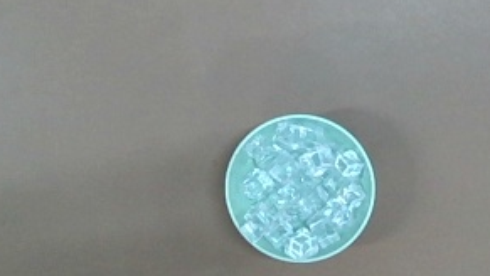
<question>Could you tell me whether the green bowl would fit into a gap 20 centimeters wide? (yes/no)</question>
<answer>Yes.</answer>
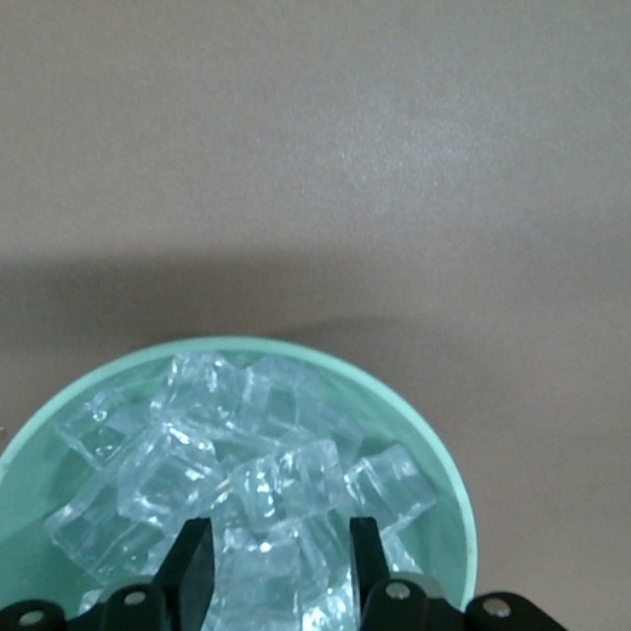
<question>Could you tell me whether the ice seen at <389, 488> would fit into a gap 3.9 centimeters wide? (yes/no)</question>
<answer>Yes.</answer>
